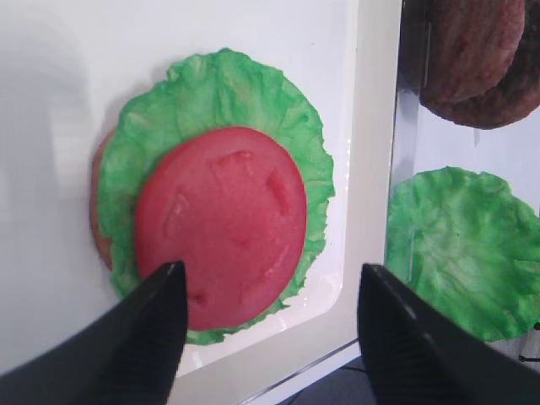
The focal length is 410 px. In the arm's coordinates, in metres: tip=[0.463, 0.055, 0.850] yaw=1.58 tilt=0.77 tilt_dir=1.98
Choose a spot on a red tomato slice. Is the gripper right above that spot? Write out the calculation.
Red tomato slice: pixel (222, 207)
Going straight down, the gripper lands at: (194, 251)
Error right in the image ≈ 0.012 m
Error up in the image ≈ 0.016 m
Image right, in the arm's axes = (cos(yaw), sin(yaw)) = (cos(1.58), sin(1.58)) = (-0.009, 1.000)
Image up, in the arm's axes = (-sin(yaw), cos(yaw)) = (-1.000, -0.009)
Move = error right × image right + error up × image up = 0.012 × (-0.009, 1.000) + 0.016 × (-1.000, -0.009) = (-0.016, 0.012) m
New position = tip + move = (0.463, 0.055) + (-0.016, 0.012) = (0.447, 0.067) m
Distance to move = √((-0.016)² + 0.012²) = 0.02000 m
Lined up (within 0.02 m)? 0.02000 ≥ 0.02, so no
